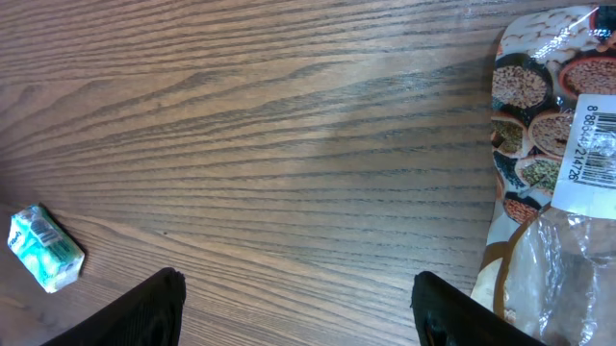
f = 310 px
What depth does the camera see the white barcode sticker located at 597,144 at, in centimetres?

9.7 centimetres

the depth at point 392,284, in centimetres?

18.0 centimetres

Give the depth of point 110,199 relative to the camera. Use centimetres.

26.3 centimetres

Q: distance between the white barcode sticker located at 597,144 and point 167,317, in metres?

0.136 metres

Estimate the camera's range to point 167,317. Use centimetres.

7.9 centimetres

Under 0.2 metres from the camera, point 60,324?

No

